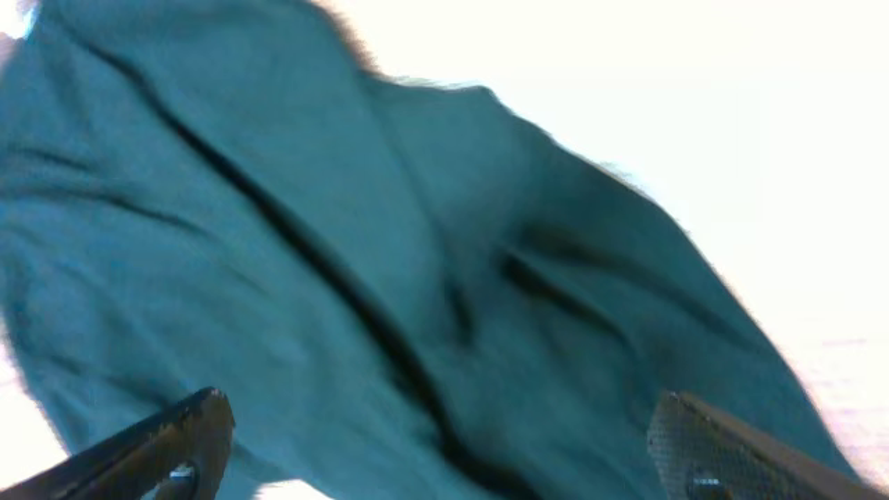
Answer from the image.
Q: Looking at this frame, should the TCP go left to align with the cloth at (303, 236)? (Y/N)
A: Y
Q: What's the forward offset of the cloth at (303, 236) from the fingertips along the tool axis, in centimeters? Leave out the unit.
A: 13.8
